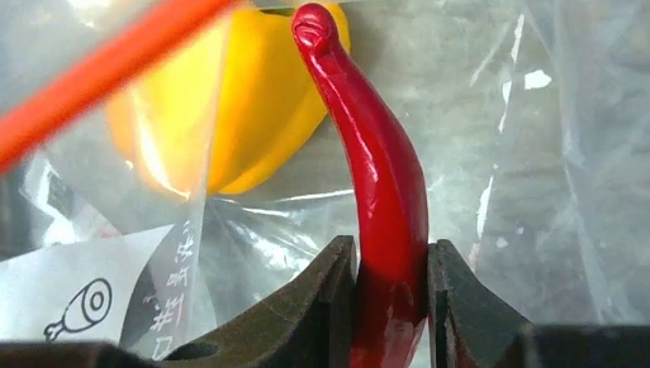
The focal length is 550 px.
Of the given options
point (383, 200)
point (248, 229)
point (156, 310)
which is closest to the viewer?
point (383, 200)

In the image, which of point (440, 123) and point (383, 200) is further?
point (440, 123)

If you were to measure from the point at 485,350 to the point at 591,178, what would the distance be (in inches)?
4.84

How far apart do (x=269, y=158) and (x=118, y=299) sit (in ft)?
0.259

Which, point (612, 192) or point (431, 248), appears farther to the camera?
point (612, 192)

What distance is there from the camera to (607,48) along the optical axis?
0.158 meters

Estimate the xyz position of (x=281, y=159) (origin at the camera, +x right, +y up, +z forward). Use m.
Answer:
(-0.016, 0.010, 0.223)

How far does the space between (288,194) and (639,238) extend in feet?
0.467

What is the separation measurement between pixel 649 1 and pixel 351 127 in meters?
0.101

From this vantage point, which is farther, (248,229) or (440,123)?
(248,229)

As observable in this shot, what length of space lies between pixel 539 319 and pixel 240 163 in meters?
0.123

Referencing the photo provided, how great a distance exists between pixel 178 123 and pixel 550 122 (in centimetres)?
12.2

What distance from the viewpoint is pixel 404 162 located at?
0.416 feet

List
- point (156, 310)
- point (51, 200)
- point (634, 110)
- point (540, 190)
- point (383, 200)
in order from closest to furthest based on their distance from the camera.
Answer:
point (383, 200), point (634, 110), point (540, 190), point (156, 310), point (51, 200)

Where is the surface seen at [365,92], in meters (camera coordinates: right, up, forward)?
(0.009, 0.020, 0.123)

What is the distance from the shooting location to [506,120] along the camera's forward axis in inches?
7.18

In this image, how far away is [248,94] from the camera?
18.7 cm

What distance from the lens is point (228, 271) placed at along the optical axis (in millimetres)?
279

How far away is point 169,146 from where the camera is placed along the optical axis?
19.3 cm

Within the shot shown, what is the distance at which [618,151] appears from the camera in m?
0.163

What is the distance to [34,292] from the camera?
207 mm

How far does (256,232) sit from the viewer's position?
0.859 feet

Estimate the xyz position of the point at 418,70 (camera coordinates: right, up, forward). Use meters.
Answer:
(0.034, 0.041, 0.196)
